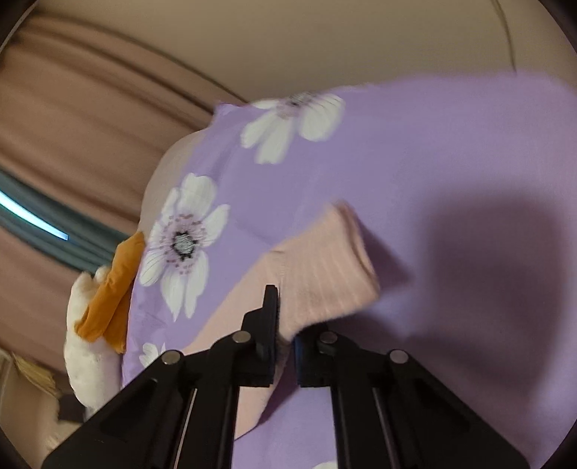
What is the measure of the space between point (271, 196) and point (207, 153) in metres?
0.212

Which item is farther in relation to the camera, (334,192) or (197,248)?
(197,248)

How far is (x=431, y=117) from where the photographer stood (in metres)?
0.104

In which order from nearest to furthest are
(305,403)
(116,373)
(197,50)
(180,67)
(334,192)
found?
(305,403) < (334,192) < (116,373) < (197,50) < (180,67)

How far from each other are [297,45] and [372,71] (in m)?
0.247

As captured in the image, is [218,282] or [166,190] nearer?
[218,282]

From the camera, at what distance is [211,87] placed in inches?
38.31

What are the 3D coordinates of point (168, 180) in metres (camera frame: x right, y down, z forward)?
(-0.422, -0.191, 0.707)

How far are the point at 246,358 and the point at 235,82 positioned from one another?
1.186 metres

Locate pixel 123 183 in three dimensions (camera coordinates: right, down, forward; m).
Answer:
(-0.821, -0.253, 0.901)

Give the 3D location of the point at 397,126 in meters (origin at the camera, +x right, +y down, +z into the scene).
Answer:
(0.071, -0.069, 0.123)

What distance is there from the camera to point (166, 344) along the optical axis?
1.103ft

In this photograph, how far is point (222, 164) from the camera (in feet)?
1.137

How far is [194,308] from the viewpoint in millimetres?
281

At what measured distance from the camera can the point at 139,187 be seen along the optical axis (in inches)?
37.46

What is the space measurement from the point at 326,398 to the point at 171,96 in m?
1.269

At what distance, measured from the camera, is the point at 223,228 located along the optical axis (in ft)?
0.952

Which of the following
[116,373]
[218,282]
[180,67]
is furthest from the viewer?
[180,67]

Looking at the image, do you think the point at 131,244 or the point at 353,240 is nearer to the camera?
the point at 353,240

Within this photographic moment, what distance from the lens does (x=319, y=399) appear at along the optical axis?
0.099m

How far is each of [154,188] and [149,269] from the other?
1.967 feet

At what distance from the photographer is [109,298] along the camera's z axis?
15.57 inches

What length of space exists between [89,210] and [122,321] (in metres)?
0.801
